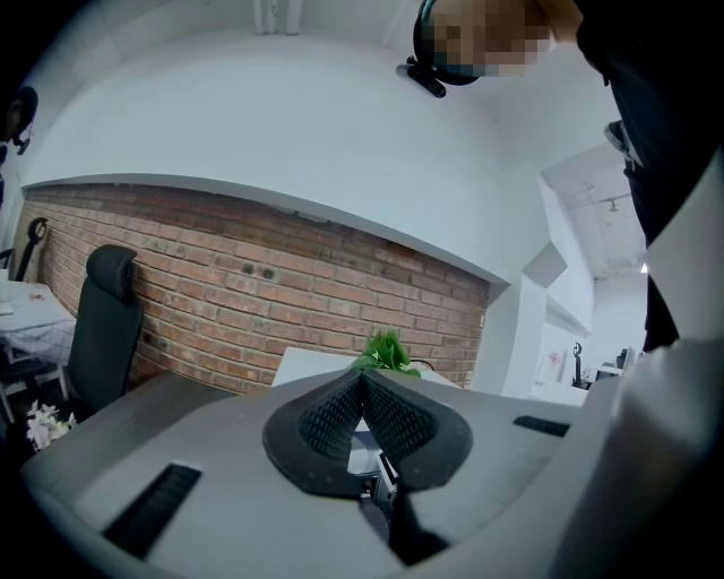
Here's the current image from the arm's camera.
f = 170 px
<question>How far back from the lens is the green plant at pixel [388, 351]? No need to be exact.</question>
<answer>31 cm.</answer>
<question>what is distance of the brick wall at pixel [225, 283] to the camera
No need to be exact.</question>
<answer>47 cm.</answer>
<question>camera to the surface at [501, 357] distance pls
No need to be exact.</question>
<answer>65 cm.</answer>
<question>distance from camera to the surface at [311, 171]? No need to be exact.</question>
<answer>43 cm.</answer>
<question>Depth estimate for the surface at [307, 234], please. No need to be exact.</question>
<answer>56 cm.</answer>
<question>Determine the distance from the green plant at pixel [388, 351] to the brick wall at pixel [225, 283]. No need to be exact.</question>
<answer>54 cm.</answer>
